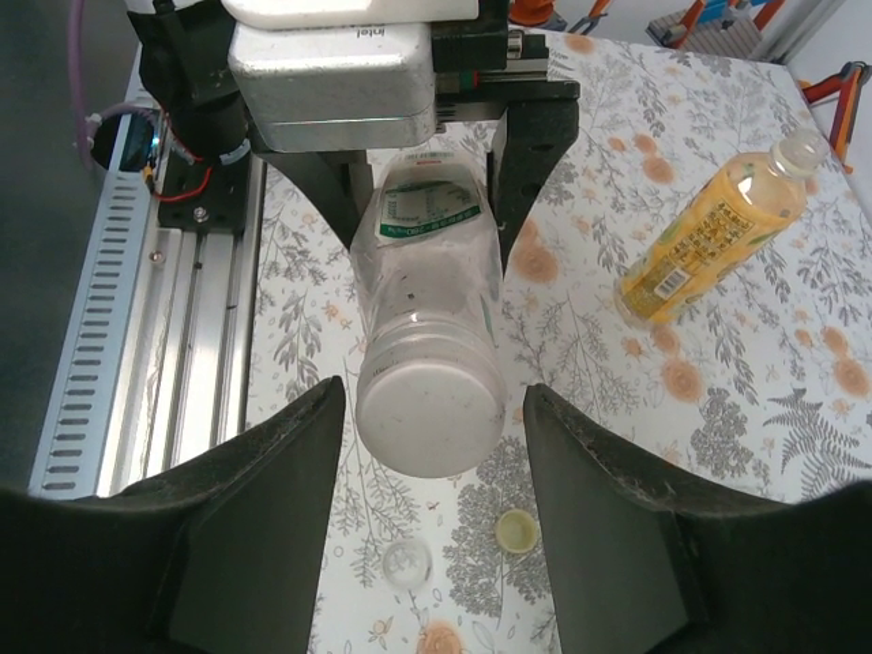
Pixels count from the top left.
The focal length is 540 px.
width of the whitish cap @ (406, 560) in scene: 1.4 inches
distance from camera to the tablecloth @ (763, 409): 19.5 inches
lens-to-pale yellow-green cap @ (515, 530) distance: 15.7 inches
the floral table @ (763, 450)/the whitish cap @ (406, 560) closer to camera: The whitish cap
